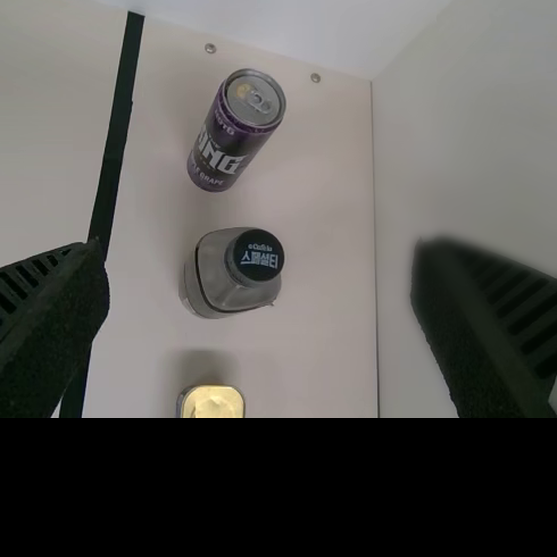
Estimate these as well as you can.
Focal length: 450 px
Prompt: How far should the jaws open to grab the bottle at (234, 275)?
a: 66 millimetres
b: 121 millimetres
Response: a

